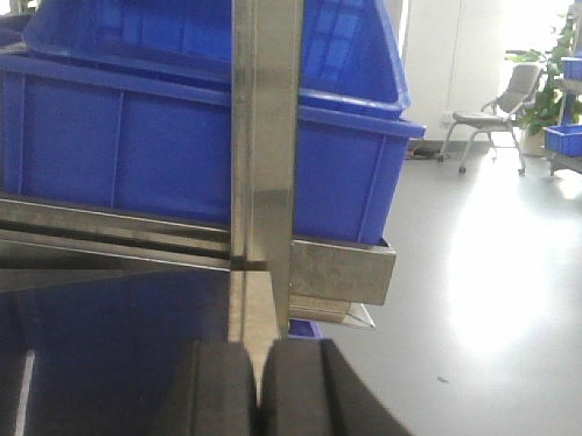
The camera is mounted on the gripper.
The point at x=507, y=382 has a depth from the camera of 1.841 m.
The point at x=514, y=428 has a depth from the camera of 1.627 m.
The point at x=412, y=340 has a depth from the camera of 2.056 m.
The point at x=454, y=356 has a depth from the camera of 1.967 m.
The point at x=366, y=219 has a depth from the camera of 0.700 m.
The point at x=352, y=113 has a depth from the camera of 0.655 m.
